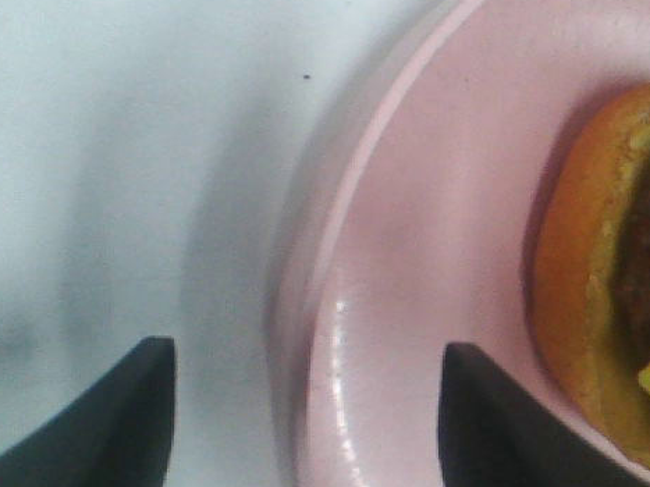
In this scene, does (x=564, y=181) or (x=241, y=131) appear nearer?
(x=241, y=131)

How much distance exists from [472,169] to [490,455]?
0.078 metres

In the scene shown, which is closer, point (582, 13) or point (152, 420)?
point (152, 420)

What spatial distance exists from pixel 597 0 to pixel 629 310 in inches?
2.98

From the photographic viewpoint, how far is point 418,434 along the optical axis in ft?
0.549

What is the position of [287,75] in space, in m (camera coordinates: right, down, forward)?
(-0.008, -0.035, 0.143)

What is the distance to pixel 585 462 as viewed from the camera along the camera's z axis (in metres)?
0.086

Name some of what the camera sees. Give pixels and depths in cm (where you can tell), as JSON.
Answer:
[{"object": "desk", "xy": [49, 112]}, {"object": "pink plate", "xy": [427, 320], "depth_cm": 16.4}, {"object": "burger", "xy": [647, 278], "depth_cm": 16.3}]

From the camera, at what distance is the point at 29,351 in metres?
0.128

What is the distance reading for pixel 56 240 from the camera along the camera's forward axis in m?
0.127

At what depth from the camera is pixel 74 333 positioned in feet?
0.429

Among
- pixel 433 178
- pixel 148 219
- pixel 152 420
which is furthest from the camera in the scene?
pixel 433 178

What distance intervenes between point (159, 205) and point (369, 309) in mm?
52

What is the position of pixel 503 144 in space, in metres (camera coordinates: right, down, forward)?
(0.043, -0.024, 0.167)

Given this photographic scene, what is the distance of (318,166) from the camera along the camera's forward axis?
15.0 cm

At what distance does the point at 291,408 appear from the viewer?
0.150 m

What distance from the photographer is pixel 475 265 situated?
0.553 ft

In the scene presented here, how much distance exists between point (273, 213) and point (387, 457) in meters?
0.063
